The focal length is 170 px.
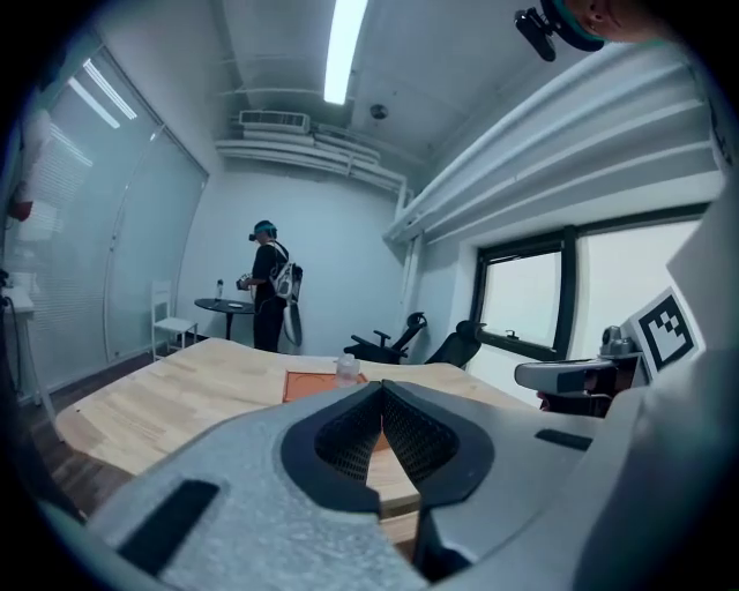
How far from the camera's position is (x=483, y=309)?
154.0 centimetres

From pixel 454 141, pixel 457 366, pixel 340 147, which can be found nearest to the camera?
pixel 457 366

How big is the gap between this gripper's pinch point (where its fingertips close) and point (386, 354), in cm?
165.3

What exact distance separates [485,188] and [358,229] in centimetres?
168.5

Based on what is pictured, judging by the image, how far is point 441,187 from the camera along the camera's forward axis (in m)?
1.16

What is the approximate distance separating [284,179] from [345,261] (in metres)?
1.50

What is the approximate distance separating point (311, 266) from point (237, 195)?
1482 millimetres

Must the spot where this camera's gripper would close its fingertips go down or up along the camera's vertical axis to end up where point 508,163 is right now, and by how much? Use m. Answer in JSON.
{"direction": "up", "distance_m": 0.862}

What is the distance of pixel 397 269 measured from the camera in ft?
8.28

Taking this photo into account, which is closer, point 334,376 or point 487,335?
point 334,376

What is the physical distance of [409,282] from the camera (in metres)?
2.07

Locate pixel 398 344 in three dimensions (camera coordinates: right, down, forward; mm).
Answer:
(235, 467, 1607)

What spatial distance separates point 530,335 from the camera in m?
1.04

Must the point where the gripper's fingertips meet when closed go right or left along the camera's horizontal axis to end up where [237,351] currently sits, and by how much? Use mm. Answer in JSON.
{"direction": "left", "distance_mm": 604}

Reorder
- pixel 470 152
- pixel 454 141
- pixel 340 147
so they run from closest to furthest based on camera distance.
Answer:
pixel 470 152 → pixel 454 141 → pixel 340 147

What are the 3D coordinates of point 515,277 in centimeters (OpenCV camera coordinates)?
(120.9, -15.1, 125.5)

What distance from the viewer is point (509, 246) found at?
50.72 inches

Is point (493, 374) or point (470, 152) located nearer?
point (470, 152)

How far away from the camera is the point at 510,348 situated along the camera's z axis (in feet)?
3.78

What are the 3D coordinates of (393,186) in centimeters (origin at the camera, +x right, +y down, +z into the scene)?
(26.2, -150.1, 217.2)

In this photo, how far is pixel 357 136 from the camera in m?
1.75

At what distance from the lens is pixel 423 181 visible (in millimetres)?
2201

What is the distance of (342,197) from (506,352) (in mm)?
2649

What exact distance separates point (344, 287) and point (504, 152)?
212.7cm

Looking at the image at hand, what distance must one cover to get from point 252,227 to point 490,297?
113.24 inches

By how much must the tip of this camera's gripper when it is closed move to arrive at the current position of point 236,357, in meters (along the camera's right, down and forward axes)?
(-0.562, 0.196, 0.465)

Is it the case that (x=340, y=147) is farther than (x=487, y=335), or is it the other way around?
(x=340, y=147)
